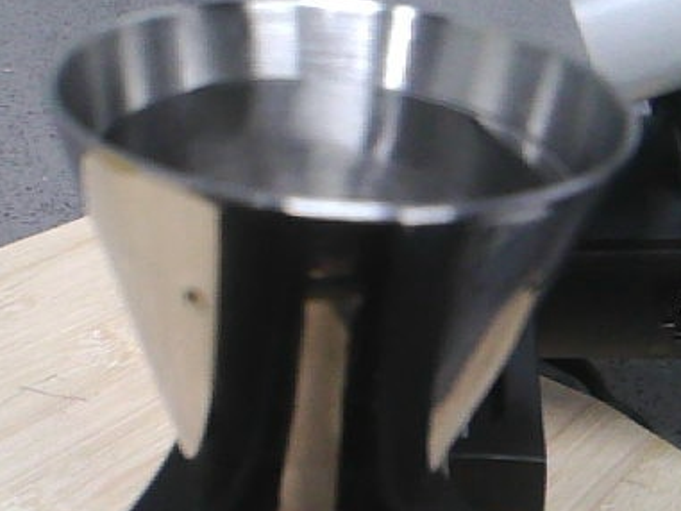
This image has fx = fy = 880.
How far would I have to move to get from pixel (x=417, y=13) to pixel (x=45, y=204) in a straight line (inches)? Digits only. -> 11.5
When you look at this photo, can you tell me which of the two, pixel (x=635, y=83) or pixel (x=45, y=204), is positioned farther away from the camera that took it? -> pixel (x=45, y=204)
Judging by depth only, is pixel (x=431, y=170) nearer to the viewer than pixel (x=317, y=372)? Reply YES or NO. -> NO.
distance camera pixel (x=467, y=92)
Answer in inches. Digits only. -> 3.9
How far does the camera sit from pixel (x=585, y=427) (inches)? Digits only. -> 10.4
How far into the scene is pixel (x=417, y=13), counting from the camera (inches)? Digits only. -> 3.9
